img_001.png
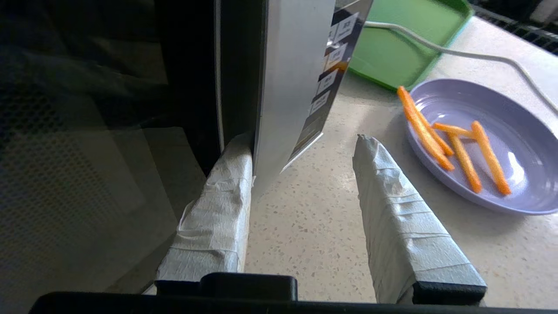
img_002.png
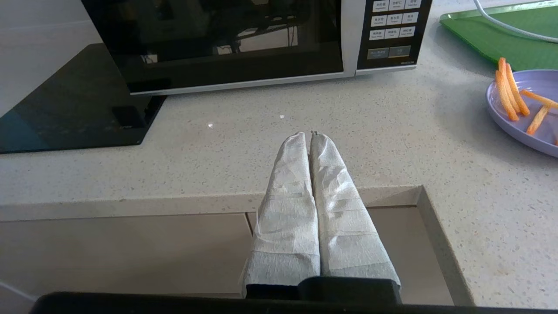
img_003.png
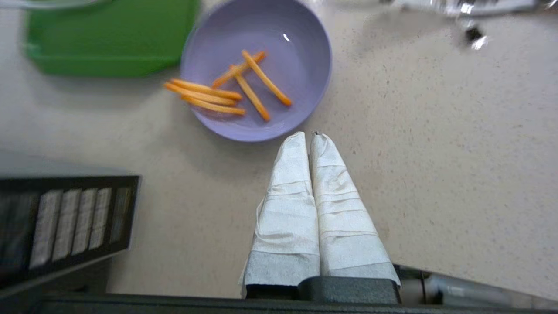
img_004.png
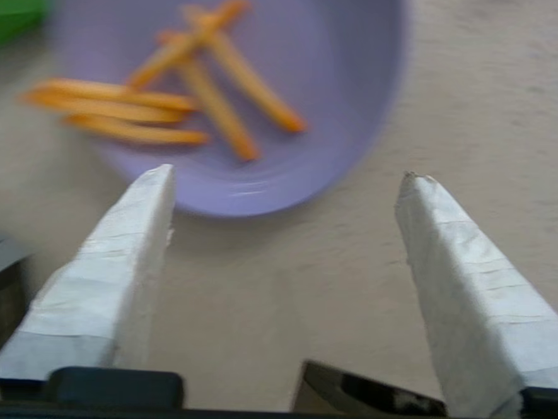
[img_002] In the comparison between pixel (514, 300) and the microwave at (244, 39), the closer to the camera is pixel (514, 300).
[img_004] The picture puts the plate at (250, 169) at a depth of 26.1 cm.
